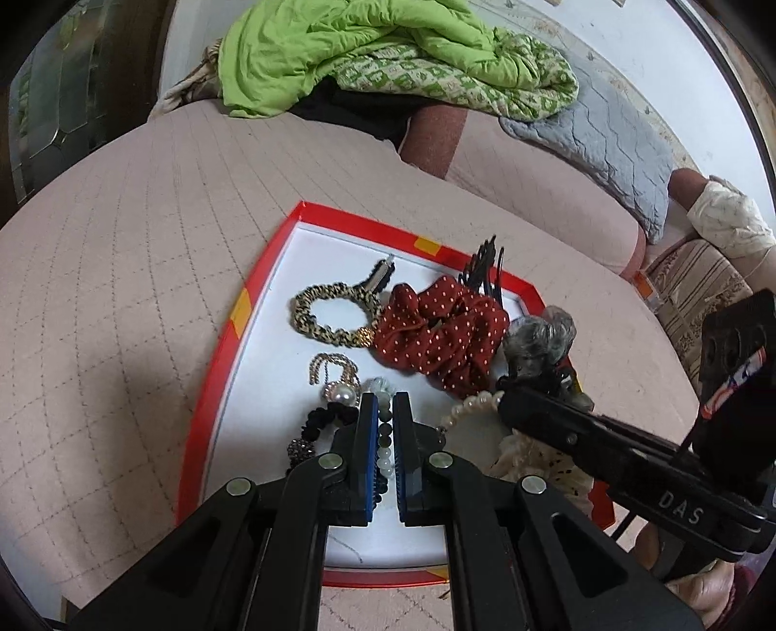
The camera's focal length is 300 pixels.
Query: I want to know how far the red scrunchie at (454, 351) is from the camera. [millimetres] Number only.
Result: 179
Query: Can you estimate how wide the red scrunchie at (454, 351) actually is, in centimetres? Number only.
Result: 7.8
